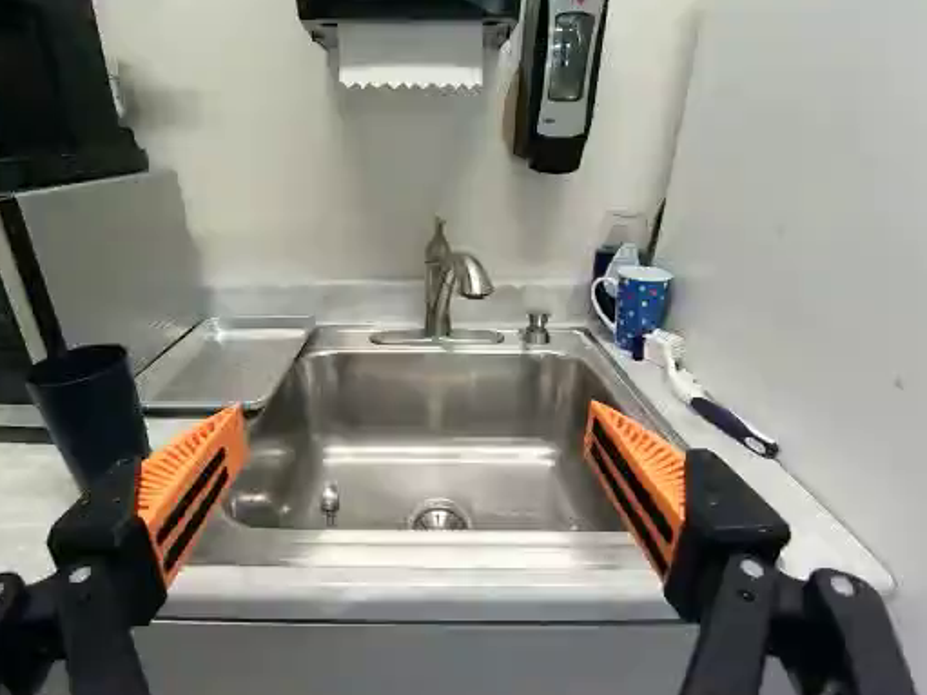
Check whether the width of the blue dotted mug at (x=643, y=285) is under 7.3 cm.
No

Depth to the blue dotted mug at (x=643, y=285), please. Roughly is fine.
About 75 cm

